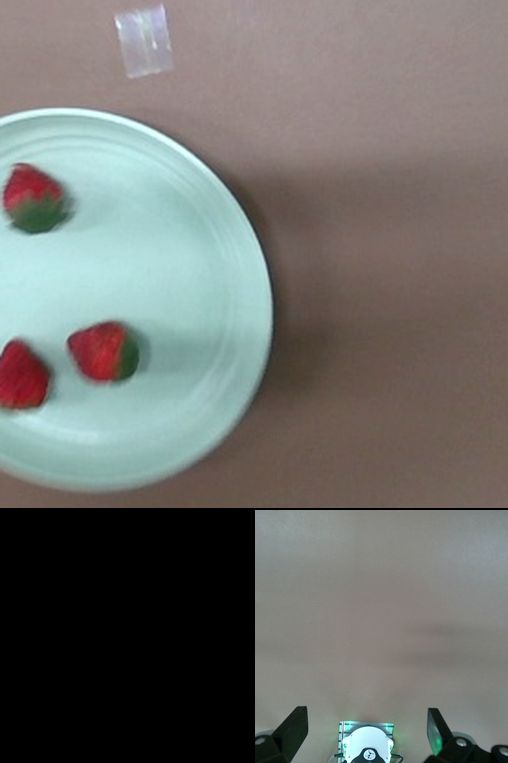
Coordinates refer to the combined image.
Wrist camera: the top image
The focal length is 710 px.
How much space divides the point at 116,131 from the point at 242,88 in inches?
2.48

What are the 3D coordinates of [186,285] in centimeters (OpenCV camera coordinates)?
(-3.5, 1.6, 35.9)

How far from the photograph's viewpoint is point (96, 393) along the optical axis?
374 mm

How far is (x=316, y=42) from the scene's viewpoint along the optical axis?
0.335 metres

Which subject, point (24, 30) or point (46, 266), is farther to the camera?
point (46, 266)

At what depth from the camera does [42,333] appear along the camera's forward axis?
36.7 centimetres

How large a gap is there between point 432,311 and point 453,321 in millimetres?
12

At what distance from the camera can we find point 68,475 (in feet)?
1.208

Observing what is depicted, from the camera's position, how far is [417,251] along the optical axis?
1.173 ft

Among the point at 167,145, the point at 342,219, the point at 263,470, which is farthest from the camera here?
the point at 263,470

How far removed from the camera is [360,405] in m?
0.378

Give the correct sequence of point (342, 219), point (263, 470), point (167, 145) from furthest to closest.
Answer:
1. point (263, 470)
2. point (342, 219)
3. point (167, 145)

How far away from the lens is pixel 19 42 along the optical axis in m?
0.337

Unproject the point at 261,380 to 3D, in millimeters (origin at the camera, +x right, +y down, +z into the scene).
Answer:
(3, 66, 376)

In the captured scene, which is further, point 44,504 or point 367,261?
point 44,504

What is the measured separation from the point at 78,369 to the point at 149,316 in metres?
0.050

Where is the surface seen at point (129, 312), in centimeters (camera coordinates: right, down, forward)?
(-6.5, 3.0, 36.3)

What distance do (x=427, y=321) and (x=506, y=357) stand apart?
4.2cm

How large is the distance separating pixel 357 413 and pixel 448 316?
68 millimetres

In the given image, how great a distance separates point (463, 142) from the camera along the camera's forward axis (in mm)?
344

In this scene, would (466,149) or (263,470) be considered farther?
(263,470)

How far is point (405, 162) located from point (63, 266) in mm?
176

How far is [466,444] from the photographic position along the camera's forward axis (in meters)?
0.381
